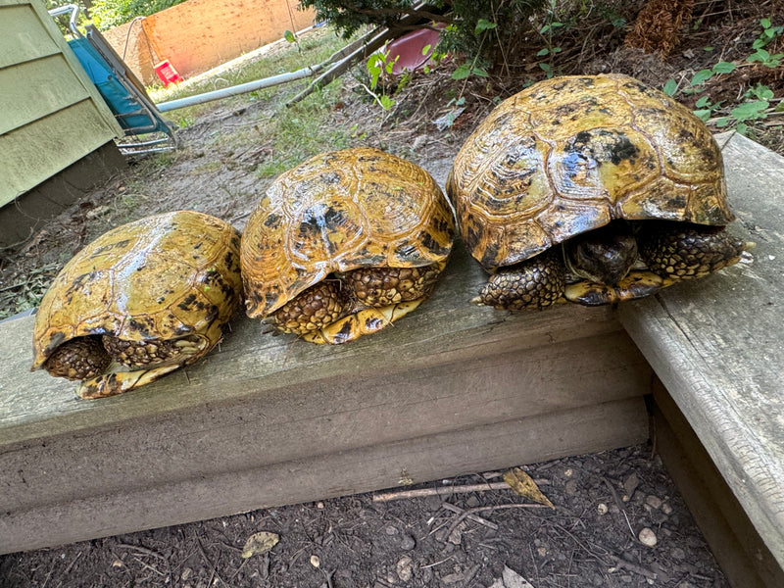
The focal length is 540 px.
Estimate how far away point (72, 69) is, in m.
2.875
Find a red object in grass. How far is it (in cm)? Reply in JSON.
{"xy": [412, 50], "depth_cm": 253.6}
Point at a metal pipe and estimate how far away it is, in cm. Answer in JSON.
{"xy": [236, 90], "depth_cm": 344.4}
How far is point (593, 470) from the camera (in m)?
1.369
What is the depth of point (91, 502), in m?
1.483
